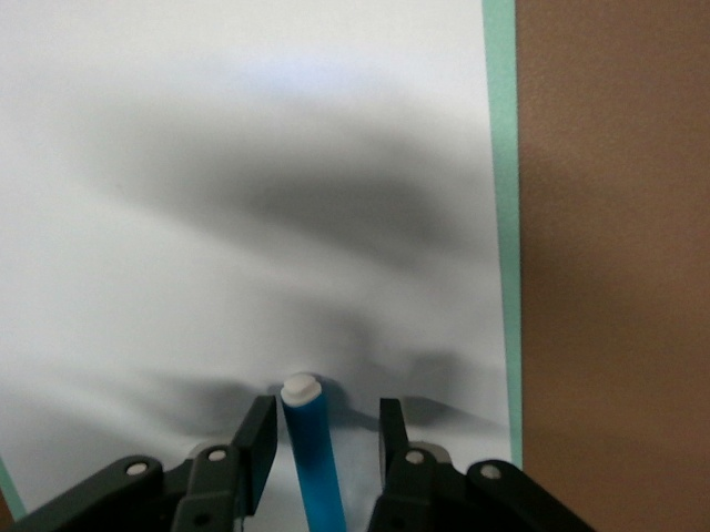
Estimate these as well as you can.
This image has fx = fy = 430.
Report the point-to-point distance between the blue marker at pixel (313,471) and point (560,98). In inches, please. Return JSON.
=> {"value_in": 6.1}
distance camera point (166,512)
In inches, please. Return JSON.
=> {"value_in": 4.0}
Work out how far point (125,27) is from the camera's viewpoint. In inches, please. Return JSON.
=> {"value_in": 5.2}
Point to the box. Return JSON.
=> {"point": null}
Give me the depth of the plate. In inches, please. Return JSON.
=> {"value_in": null}
